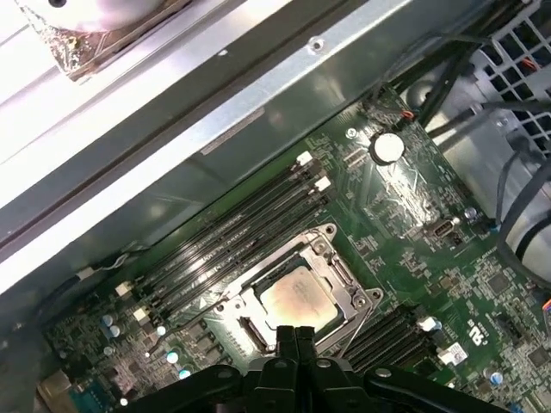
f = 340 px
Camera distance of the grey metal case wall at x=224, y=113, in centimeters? approximately 9.2 centimeters
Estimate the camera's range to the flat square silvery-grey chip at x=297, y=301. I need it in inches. approximately 9.1 inches
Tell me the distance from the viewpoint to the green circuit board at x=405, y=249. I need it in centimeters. approximately 23.9 centimeters
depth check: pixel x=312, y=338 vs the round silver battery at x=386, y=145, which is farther the round silver battery at x=386, y=145
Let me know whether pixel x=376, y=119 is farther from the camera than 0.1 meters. yes
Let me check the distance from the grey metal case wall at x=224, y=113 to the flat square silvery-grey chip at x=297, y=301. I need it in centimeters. approximately 16.6 centimeters
